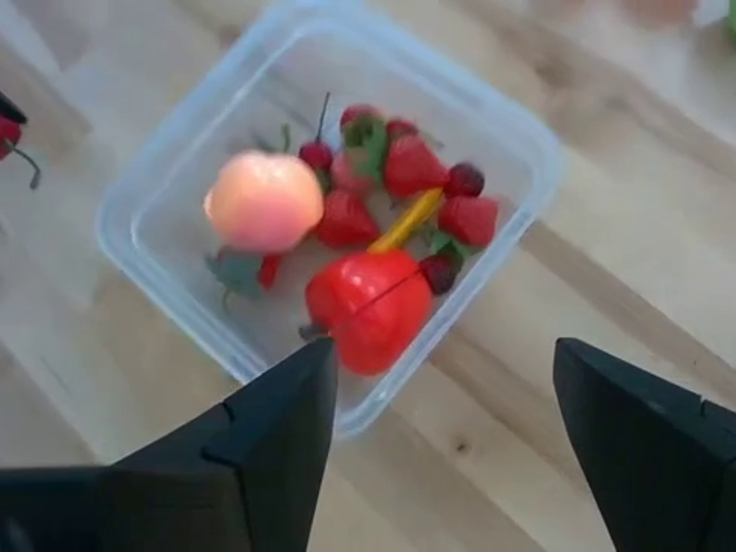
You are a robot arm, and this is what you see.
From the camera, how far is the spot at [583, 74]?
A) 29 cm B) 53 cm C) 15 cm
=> A
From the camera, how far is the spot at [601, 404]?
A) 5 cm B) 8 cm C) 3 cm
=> B
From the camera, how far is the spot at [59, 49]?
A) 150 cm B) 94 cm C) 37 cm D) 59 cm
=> C
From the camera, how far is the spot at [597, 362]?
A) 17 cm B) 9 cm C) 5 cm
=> B
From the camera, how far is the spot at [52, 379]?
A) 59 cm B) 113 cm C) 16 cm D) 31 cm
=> D
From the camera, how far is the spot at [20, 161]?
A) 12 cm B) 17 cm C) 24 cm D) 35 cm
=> D
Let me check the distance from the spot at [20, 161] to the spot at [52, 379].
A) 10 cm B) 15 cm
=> B
